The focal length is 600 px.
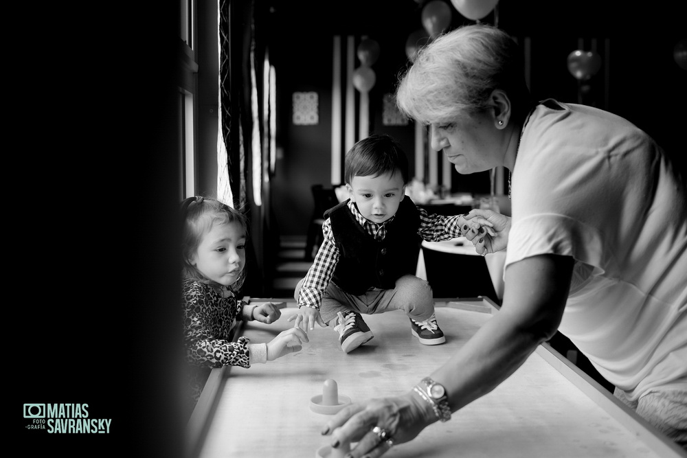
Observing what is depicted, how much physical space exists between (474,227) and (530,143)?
72cm

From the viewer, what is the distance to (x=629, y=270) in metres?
1.17

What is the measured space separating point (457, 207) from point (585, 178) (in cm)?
434

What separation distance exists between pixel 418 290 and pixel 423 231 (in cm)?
23

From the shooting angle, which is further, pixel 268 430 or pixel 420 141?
pixel 420 141

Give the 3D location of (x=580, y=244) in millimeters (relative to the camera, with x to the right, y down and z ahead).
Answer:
(416, 26, 1052)

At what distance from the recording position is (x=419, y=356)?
1.67 m

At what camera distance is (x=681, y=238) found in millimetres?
1162

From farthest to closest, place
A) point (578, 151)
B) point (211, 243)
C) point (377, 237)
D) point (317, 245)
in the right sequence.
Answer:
point (317, 245)
point (377, 237)
point (211, 243)
point (578, 151)

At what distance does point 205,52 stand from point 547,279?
2.13 m

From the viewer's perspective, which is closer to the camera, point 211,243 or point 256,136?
point 211,243

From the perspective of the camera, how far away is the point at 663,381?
47.9 inches

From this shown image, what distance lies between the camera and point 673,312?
1.19m

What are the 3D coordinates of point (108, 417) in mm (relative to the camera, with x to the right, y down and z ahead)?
(-286, 231, 733)

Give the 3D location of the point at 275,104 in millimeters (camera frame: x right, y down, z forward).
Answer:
(-1193, -2192, 10586)

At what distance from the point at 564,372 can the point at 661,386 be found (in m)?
0.26

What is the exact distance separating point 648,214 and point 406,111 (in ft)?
1.75

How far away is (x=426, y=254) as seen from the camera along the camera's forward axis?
13.2 feet

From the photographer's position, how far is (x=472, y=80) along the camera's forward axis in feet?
3.91

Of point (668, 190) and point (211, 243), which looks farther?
point (211, 243)

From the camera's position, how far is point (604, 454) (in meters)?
1.03

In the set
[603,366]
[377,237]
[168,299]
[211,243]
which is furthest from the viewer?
[377,237]

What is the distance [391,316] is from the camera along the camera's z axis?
7.16ft
